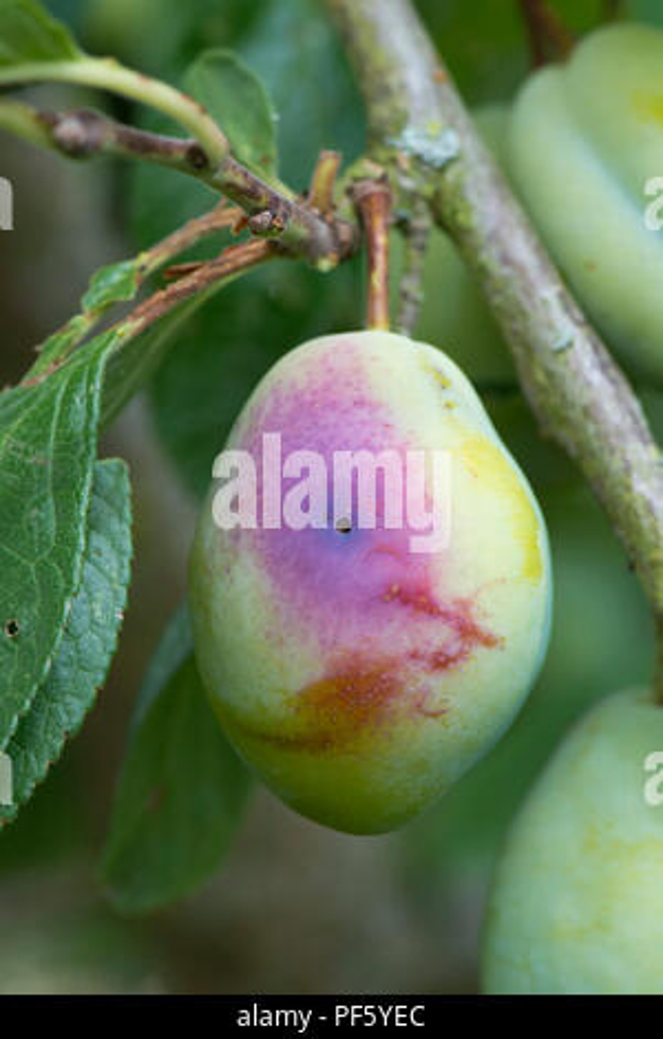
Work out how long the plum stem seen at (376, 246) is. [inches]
0.6 in end to end.
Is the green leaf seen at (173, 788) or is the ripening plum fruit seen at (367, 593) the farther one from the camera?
I'd go with the green leaf.
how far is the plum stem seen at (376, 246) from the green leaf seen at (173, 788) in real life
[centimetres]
Somewhere around 8.0 cm.
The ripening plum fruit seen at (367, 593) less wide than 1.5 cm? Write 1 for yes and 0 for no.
0
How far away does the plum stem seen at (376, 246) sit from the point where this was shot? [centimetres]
Looks like 21.9 cm.
